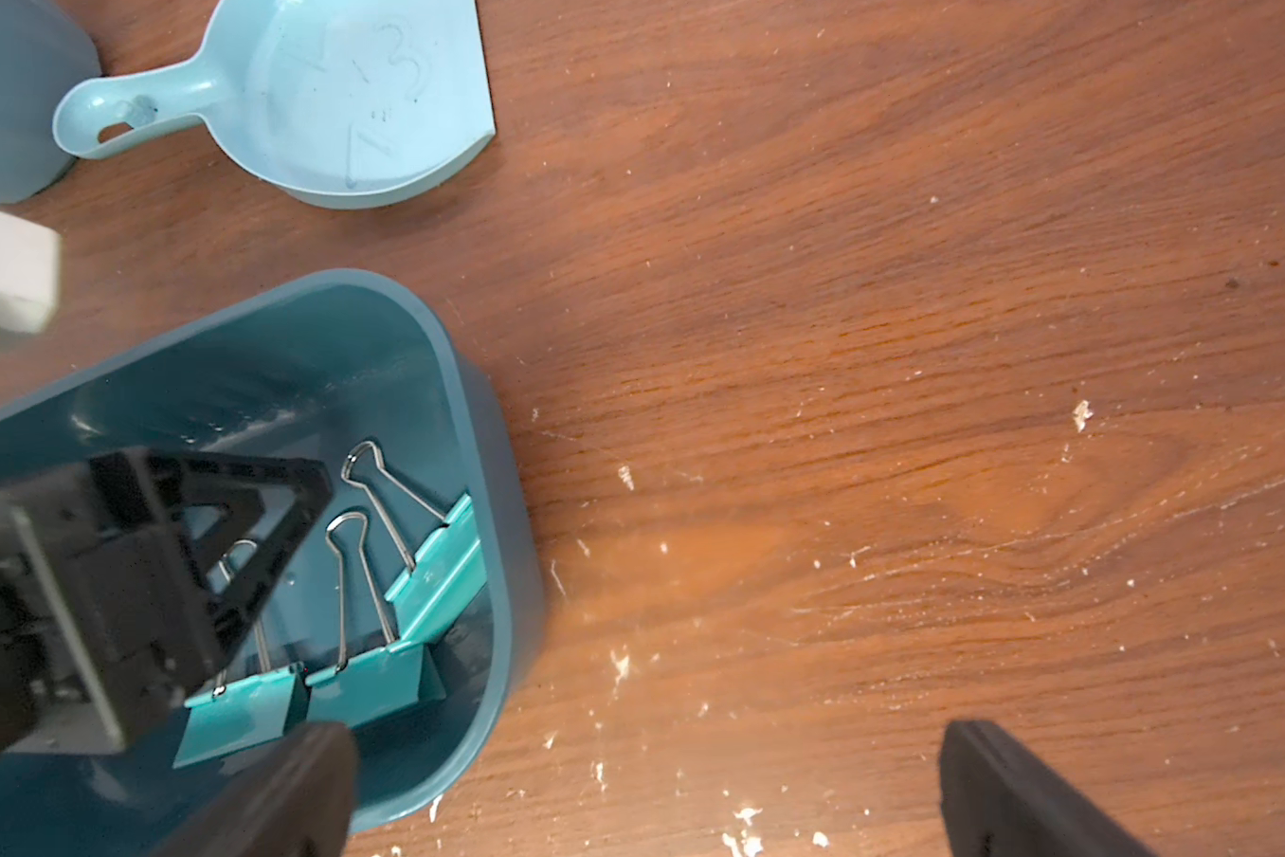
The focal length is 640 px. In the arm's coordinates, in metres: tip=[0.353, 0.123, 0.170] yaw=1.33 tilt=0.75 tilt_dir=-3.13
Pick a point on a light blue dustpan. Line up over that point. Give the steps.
Light blue dustpan: at (334, 82)
Where the gripper would land: (703, 648)
Offset right in the image: about -0.176 m
Offset up in the image: about 0.248 m
Image right, in the arm's axes = (cos(yaw), sin(yaw)) = (cos(1.33), sin(1.33)) = (0.238, 0.971)
Image up, in the arm's axes = (-sin(yaw), cos(yaw)) = (-0.971, 0.238)
Move = offset right * image right + offset up * image up = -0.176 * (0.238, 0.971) + 0.248 * (-0.971, 0.238) = (-0.283, -0.112) m
New position = tip + move = (0.353, 0.123) + (-0.283, -0.112) = (0.070, 0.011) m
Length of the move = sqrt((-0.283)^2 + (-0.112)^2) = 0.304 m
Lined up already (within 0.02 m)? 0.304 >= 0.02, so no
